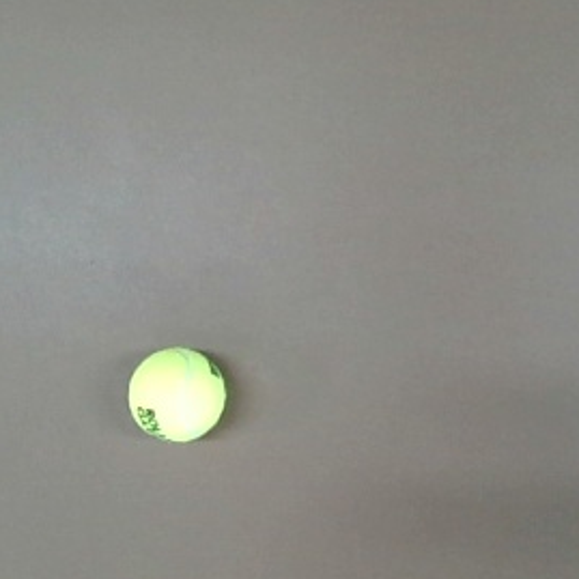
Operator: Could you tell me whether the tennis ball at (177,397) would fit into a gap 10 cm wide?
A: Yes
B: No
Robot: A
